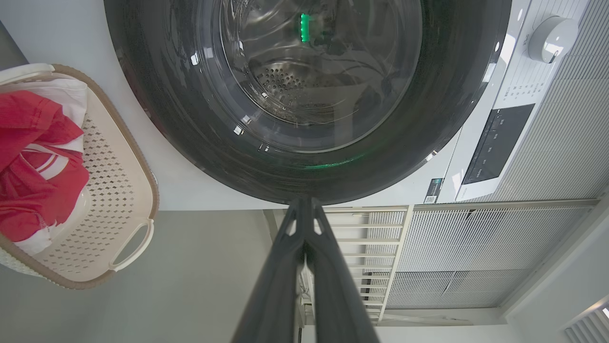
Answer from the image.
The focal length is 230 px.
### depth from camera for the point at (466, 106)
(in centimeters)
30.5

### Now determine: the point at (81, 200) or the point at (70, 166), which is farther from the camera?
point at (81, 200)

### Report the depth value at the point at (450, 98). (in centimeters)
31.0

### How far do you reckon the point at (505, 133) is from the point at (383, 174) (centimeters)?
23.0

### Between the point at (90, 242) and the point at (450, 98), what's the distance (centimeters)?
63.6

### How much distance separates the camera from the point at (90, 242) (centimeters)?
40.4

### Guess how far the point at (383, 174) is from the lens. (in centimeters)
38.9

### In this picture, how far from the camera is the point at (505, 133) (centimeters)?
39.4

